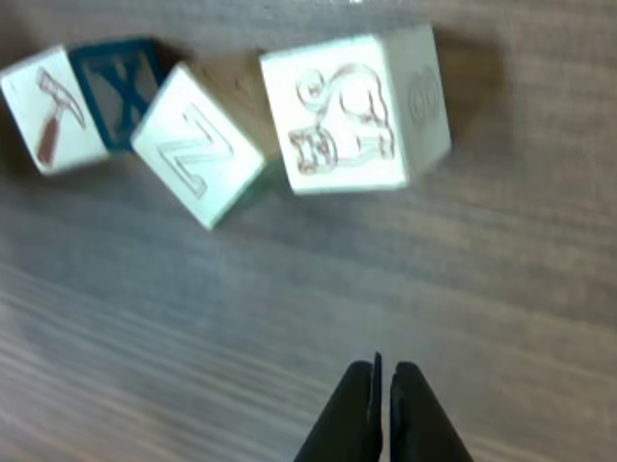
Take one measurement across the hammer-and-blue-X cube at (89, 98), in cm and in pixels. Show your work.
Actual size ≈ 2.9 cm
Opposite edges: (72, 47), (109, 157)
Size in pixels = √((109 − 72)² + (157 − 47)²) = 116 px
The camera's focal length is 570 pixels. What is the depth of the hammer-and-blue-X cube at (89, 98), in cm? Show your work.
Depth = focal length × actual size ÷ size in pixels = 570 × 2.9 ÷ 116 = 14.2 cm
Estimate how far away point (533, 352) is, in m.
0.153
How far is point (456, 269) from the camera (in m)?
0.154
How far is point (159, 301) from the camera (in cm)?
20.6
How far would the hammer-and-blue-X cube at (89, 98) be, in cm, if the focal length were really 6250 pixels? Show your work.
Depth = focal length × actual size ÷ size in pixels = 6250 × 2.9 ÷ 116 = 156.2 cm
